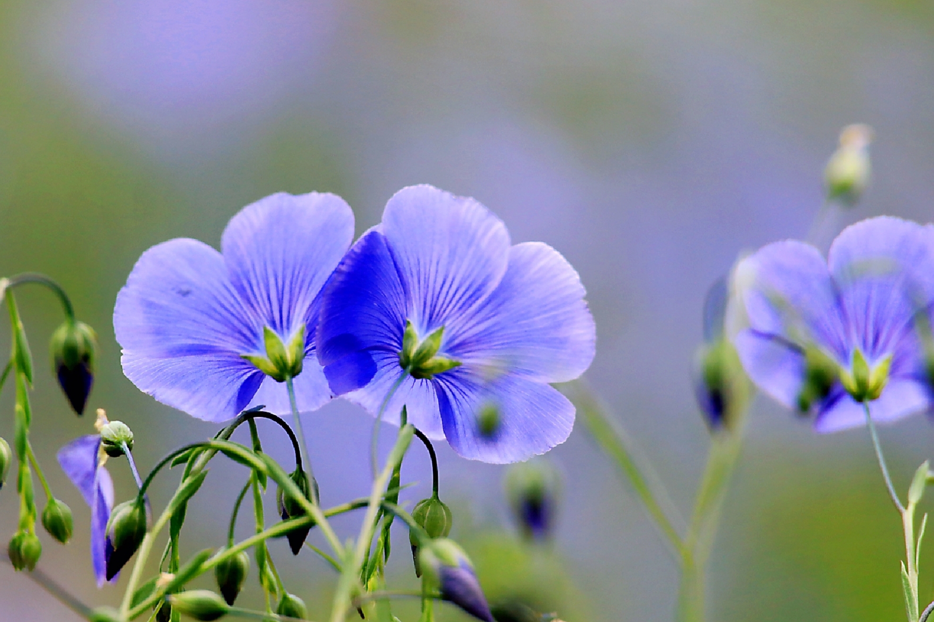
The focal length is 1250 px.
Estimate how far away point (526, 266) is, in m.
0.155
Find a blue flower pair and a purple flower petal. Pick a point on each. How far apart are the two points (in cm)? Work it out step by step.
Blue flower pair: at (365, 320), depth ≈ 14.5 cm
Purple flower petal: at (91, 493), depth ≈ 14.7 cm
Offset across the image ≈ 3.8 cm
Depth offset = 14.7 − 14.5 = 0.2 cm
Straight-line distance = √(offset across the image² + depth offset²) = √(3.8² + 0.2²) = 3.8 cm
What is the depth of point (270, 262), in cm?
15.0
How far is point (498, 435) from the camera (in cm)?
15.0
